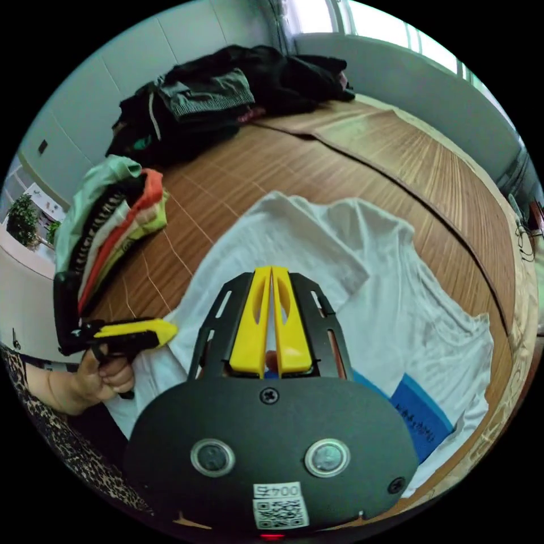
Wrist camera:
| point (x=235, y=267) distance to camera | 18.6 cm |
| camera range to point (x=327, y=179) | 22.9 cm |
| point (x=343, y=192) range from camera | 21.5 cm |
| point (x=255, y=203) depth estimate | 23.1 cm |
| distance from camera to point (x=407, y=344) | 13.7 cm |
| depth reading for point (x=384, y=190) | 20.9 cm |
